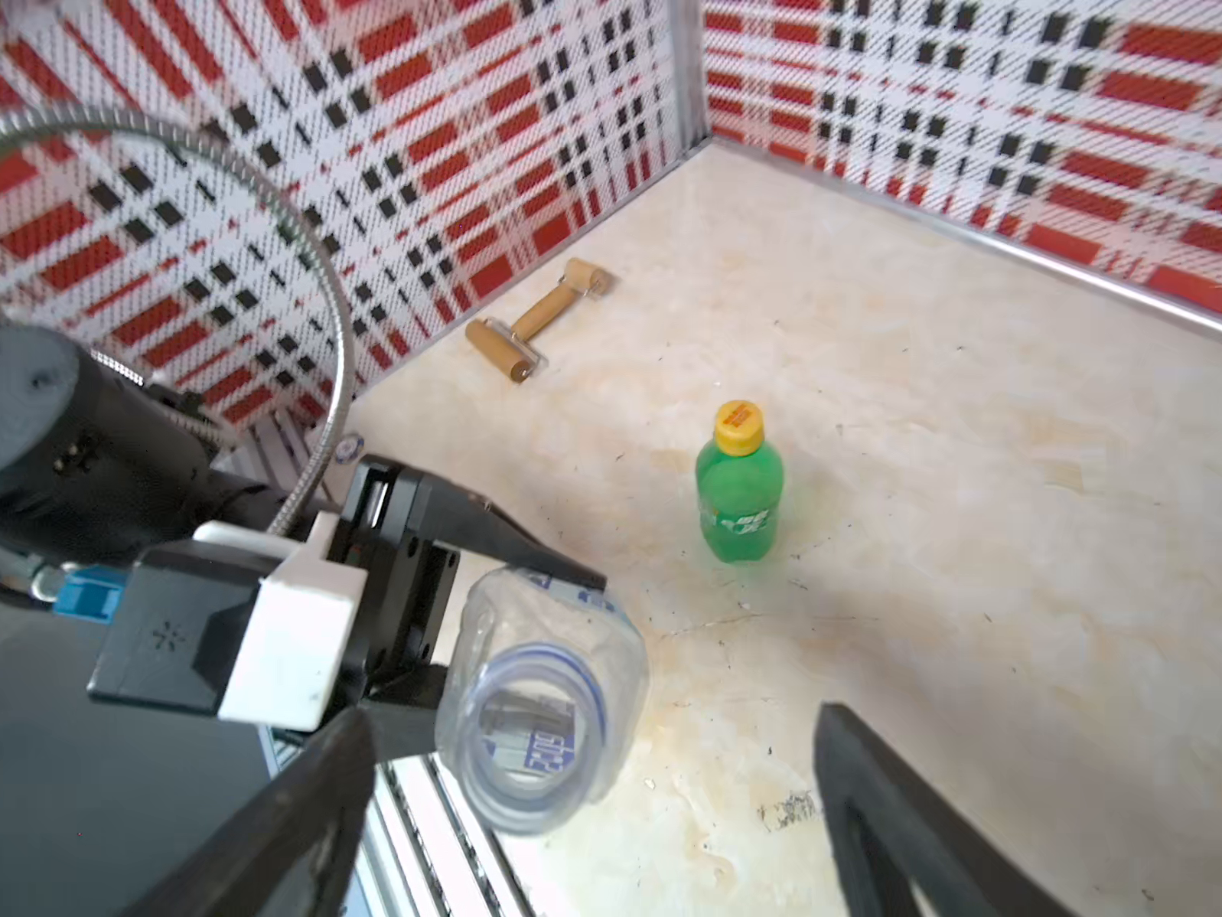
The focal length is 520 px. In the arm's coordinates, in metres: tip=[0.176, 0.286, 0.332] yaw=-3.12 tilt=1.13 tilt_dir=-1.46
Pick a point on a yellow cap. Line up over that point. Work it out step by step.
Yellow cap: at (741, 419)
Where the gripper would land: (693, 843)
Gap right in the image: about 0.060 m
Gap up in the image: about 0.194 m
Image right, in the arm's axes = (cos(yaw), sin(yaw)) = (cos(-3.12), sin(-3.12)) = (-1.000, -0.022)
Image up, in the arm's axes = (-sin(yaw), cos(yaw)) = (0.022, -1.000)
Move = gap right * image right + gap up * image up = 0.060 * (-1.000, -0.022) + 0.194 * (0.022, -1.000) = (-0.056, -0.195) m
New position = tip + move = (0.176, 0.286) + (-0.056, -0.195) = (0.120, 0.091) m
Distance to move = sqrt((-0.056)^2 + (-0.195)^2) = 0.203 m
Lined up before moving (within 0.02 m)? 0.203 >= 0.02, so no
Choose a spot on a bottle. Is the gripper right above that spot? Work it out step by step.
Bottle: at (741, 470)
Where the gripper would land: (693, 843)
Gap right in the image: about 0.059 m
Gap up in the image: about 0.183 m
Image right, in the arm's axes = (cos(yaw), sin(yaw)) = (cos(-3.12), sin(-3.12)) = (-1.000, -0.022)
Image up, in the arm's axes = (-sin(yaw), cos(yaw)) = (0.022, -1.000)
Move = gap right * image right + gap up * image up = 0.059 * (-1.000, -0.022) + 0.183 * (0.022, -1.000) = (-0.055, -0.184) m
New position = tip + move = (0.176, 0.286) + (-0.055, -0.184) = (0.121, 0.102) m
Distance to move = sqrt((-0.055)^2 + (-0.184)^2) = 0.192 m
Lined up (within 0.02 m)? 0.192 >= 0.02, so no
